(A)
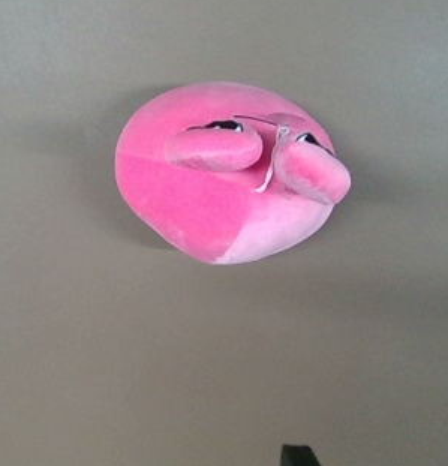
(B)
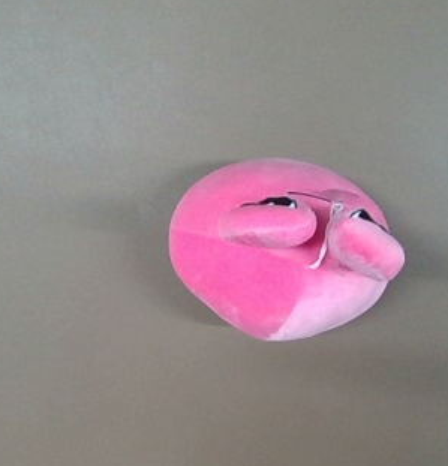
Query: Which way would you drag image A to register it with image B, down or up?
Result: Down
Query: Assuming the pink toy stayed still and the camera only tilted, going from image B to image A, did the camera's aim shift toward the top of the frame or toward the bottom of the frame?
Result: Toward the bottom of the frame
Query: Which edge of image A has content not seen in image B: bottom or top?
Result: Bottom
